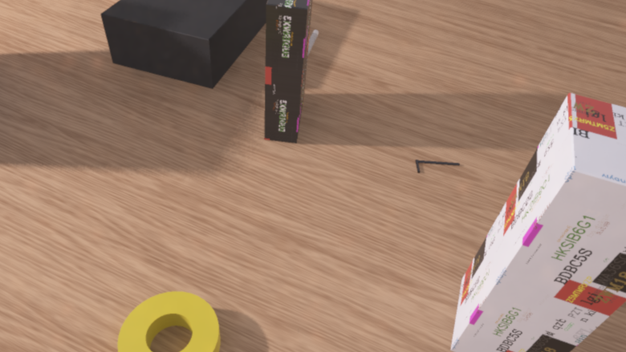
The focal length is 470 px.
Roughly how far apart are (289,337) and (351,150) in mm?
227

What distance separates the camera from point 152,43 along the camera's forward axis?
0.553m

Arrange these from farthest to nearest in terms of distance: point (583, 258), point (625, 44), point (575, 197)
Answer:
point (625, 44), point (583, 258), point (575, 197)

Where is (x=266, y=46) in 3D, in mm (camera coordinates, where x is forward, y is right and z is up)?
(436, -42, 119)

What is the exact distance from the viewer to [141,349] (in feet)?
1.068

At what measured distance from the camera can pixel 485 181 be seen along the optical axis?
0.501m

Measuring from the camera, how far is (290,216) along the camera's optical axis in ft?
1.459

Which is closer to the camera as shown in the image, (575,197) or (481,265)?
(575,197)

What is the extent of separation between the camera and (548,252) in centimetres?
26.2

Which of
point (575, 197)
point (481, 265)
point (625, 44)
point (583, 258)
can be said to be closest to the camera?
point (575, 197)

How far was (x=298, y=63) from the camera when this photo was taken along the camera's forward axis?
0.446 metres

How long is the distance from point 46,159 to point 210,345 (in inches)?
10.65

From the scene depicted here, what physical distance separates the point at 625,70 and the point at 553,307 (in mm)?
568

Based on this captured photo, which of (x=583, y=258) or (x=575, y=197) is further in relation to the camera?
(x=583, y=258)

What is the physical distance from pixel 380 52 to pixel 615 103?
0.326 metres

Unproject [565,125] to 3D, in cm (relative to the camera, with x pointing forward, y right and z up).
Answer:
(25.6, 13.9, 2.8)

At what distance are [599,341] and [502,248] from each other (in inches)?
6.23

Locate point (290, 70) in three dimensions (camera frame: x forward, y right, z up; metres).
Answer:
(0.452, -0.022, 0.101)

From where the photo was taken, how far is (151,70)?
581 mm

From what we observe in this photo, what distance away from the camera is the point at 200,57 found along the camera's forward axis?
1.791 ft

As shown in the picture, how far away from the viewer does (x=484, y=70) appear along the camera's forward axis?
65.9cm

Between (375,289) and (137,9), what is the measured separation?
0.423 meters
